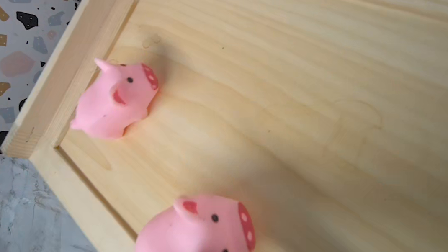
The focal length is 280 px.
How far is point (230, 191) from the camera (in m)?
0.125
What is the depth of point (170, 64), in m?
0.162
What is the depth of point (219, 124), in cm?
13.6
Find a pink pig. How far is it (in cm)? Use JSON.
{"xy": [113, 102], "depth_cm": 14.2}
